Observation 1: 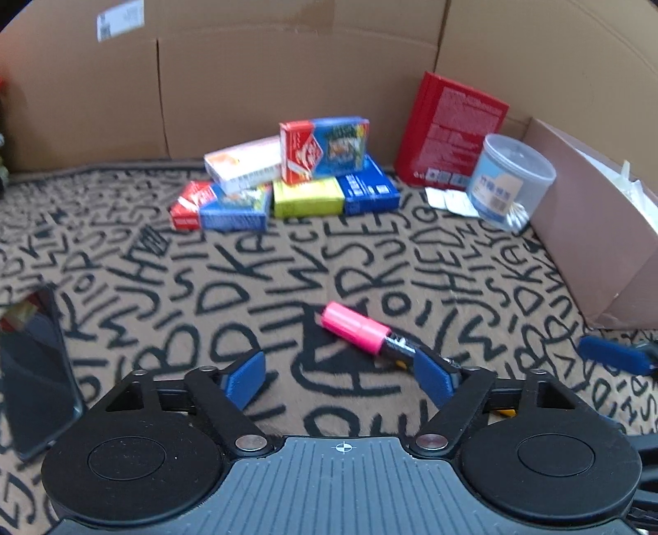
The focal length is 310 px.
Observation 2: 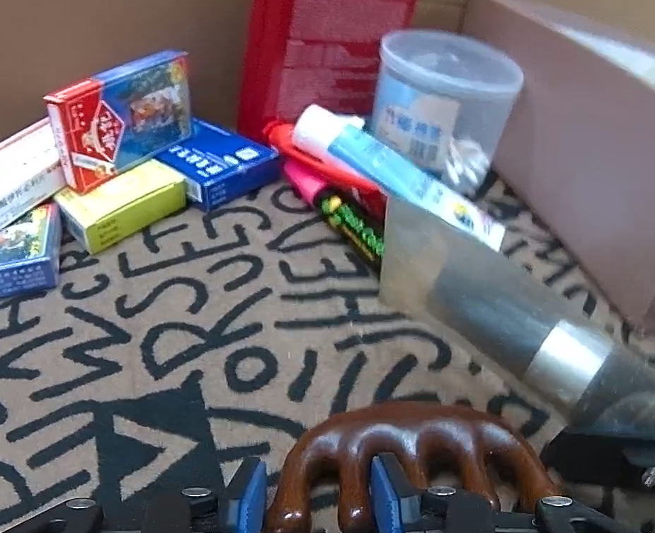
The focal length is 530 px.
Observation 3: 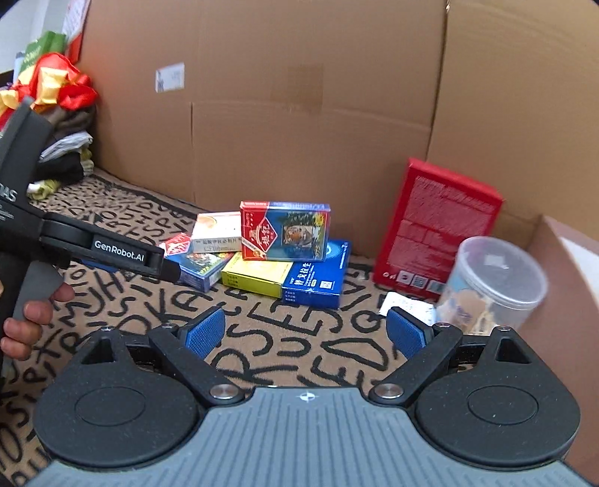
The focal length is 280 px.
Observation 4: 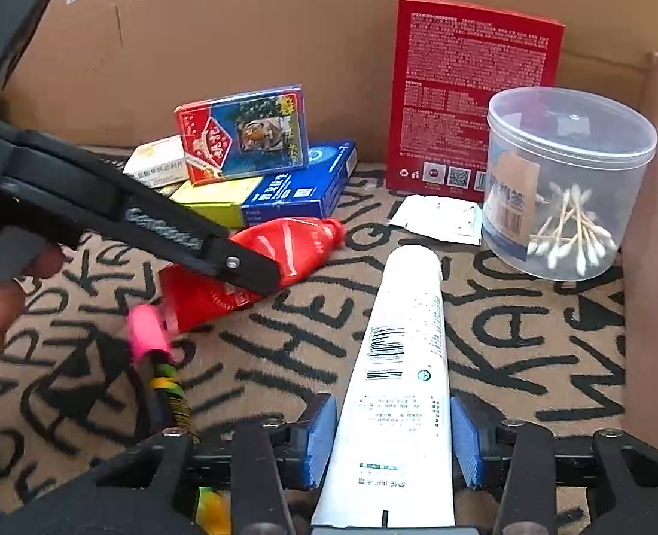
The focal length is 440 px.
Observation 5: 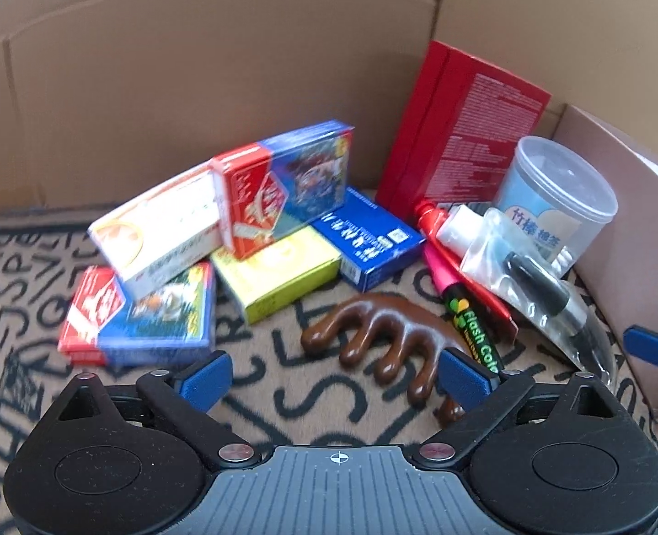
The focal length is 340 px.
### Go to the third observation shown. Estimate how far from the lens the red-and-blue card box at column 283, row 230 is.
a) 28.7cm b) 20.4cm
a

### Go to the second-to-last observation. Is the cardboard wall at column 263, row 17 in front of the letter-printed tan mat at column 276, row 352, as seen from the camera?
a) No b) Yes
a

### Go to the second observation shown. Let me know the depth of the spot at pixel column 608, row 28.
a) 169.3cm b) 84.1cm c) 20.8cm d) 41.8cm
d

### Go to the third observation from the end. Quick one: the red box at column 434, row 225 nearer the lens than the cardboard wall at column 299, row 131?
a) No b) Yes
b

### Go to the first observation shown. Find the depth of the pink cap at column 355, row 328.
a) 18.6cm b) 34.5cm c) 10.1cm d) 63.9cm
a

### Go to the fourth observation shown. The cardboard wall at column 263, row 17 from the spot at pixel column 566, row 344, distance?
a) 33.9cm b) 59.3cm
a

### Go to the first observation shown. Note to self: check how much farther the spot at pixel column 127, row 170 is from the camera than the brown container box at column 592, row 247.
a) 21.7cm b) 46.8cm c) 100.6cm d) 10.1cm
d

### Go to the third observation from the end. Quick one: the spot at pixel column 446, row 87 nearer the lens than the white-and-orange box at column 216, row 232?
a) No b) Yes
b

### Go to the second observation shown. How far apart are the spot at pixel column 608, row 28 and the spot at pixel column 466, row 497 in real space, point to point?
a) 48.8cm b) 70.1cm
a

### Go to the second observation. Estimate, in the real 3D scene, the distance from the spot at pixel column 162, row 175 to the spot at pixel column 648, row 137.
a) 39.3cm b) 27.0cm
b

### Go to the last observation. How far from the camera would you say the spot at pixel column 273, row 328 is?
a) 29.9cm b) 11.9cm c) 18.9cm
c

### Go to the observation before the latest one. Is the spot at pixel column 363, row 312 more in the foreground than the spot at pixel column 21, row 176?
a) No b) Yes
a

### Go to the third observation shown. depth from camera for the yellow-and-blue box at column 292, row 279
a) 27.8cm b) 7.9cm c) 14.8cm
a

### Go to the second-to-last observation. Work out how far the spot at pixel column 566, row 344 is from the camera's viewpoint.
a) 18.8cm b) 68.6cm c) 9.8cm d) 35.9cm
a

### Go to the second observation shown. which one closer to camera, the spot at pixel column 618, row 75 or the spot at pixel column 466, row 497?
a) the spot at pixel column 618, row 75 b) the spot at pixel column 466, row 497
b

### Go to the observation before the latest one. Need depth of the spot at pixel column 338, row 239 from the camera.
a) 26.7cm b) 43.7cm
a

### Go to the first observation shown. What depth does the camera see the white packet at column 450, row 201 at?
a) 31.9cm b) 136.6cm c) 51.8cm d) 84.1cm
a

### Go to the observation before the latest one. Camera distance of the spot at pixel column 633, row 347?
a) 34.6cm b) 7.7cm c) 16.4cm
c

